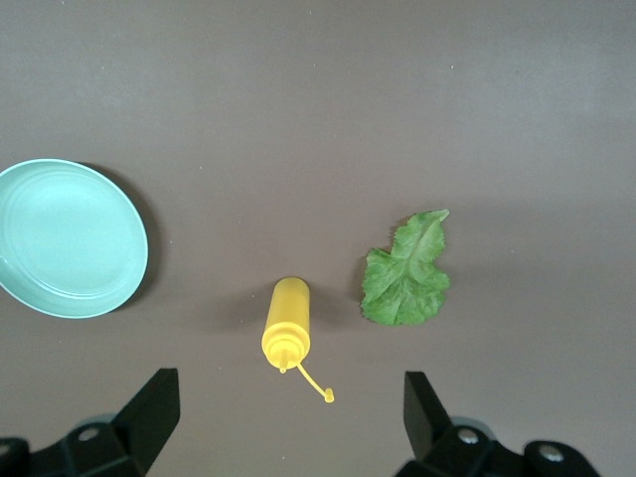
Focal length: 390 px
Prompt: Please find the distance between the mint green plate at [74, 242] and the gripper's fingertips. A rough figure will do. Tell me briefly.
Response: Around 435 millimetres, I'd say.

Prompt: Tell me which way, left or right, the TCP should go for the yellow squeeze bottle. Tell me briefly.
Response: Easy: left.

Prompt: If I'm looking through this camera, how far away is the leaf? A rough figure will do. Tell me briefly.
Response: The depth is 500 millimetres.

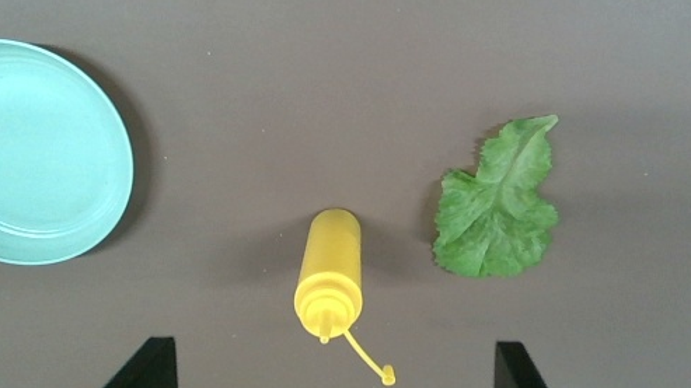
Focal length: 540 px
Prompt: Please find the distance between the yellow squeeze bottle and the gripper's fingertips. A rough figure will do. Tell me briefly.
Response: Around 206 millimetres, I'd say.

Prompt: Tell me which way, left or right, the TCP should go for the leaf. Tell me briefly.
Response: Easy: right.

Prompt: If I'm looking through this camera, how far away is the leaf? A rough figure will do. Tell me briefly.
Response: The depth is 501 millimetres.

